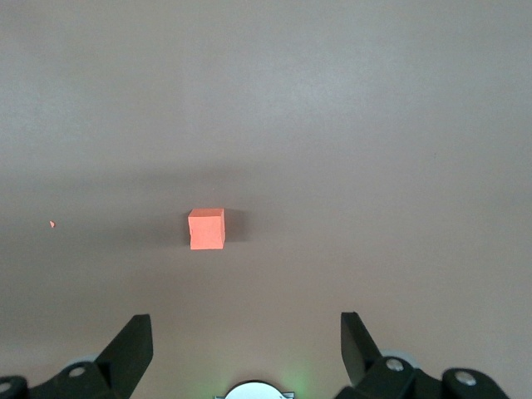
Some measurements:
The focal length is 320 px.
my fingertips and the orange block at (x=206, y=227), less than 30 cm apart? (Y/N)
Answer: N
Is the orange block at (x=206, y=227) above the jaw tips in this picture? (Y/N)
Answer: Y
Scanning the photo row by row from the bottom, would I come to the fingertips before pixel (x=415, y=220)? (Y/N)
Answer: Y
